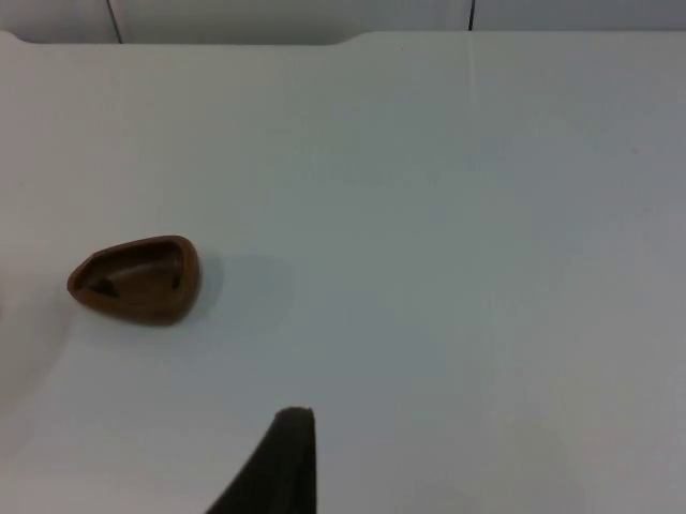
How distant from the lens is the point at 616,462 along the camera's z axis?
0.401 metres

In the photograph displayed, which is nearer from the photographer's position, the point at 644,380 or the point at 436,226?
the point at 644,380

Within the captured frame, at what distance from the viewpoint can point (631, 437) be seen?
0.411 meters

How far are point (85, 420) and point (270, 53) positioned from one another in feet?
1.468

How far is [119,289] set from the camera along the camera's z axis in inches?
19.26

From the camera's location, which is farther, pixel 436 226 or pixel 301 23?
pixel 301 23

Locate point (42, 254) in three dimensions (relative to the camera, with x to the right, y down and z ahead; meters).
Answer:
(-0.240, -0.017, 0.528)

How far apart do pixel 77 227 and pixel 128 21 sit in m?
0.313

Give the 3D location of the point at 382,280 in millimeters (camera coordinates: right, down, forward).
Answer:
(31, 3, 501)

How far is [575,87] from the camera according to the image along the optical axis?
0.655 metres

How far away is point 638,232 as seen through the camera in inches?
20.64

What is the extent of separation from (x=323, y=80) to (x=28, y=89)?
0.304 metres

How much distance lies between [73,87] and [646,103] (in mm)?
571

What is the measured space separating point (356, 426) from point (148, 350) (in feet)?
0.522

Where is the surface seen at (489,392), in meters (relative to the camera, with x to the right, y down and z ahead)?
(0.098, 0.078, 0.435)

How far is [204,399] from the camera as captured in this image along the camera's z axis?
0.438m

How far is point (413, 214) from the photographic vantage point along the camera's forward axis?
21.48 inches

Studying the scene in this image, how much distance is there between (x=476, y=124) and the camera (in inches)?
24.47

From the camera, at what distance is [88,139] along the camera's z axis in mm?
623

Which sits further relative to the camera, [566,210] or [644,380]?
[566,210]

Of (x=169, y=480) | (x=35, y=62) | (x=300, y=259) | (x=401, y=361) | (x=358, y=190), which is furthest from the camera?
(x=35, y=62)

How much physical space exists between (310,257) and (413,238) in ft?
0.279

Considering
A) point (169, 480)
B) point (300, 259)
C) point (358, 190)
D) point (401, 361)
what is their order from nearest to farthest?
point (169, 480) < point (401, 361) < point (300, 259) < point (358, 190)
